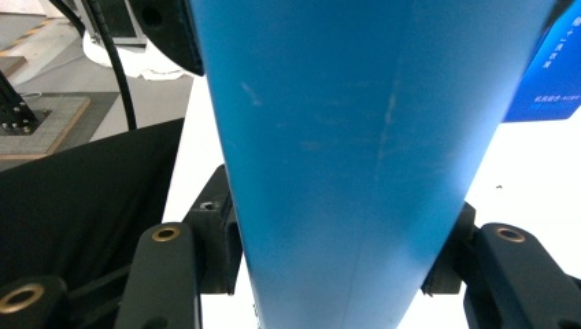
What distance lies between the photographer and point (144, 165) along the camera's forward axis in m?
0.345

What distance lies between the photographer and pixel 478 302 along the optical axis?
0.229 ft

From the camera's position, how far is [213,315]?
16.0 cm

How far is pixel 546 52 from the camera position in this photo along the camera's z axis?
9.65 inches

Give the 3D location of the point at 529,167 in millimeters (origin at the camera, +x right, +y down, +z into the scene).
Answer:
(202, 2, 248)

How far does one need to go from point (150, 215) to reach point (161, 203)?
0.018 m

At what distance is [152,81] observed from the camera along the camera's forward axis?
182.9 centimetres

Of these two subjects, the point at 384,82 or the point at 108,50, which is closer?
the point at 384,82

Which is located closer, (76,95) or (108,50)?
(108,50)

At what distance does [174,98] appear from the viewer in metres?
1.705

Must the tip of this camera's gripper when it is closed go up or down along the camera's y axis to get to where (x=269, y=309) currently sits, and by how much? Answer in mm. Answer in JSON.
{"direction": "down", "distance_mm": 33}

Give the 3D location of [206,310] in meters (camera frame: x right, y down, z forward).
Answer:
(-0.045, 0.080, 0.162)

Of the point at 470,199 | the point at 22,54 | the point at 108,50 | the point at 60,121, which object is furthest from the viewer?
the point at 22,54

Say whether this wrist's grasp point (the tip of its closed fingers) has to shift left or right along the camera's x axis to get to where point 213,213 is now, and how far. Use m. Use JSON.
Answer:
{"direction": "left", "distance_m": 0.028}

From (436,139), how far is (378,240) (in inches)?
0.99

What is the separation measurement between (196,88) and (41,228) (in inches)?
8.17

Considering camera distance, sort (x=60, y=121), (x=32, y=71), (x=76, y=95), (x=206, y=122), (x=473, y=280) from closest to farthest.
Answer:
1. (x=473, y=280)
2. (x=206, y=122)
3. (x=60, y=121)
4. (x=76, y=95)
5. (x=32, y=71)

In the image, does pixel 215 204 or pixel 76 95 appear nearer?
pixel 215 204

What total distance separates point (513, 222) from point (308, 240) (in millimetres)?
212

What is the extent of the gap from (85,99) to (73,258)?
5.207 feet

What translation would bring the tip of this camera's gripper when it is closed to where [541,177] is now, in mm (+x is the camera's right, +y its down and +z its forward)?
(197, 2, 128)

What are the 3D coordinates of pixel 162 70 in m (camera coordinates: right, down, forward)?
(-0.797, -0.595, 1.861)

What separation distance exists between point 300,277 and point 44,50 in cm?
270.9

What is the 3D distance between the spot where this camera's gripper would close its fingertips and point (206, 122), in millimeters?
196

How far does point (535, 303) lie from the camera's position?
5.1 cm

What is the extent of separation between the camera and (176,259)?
2.46 inches

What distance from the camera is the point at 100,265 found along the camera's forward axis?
31.3 centimetres
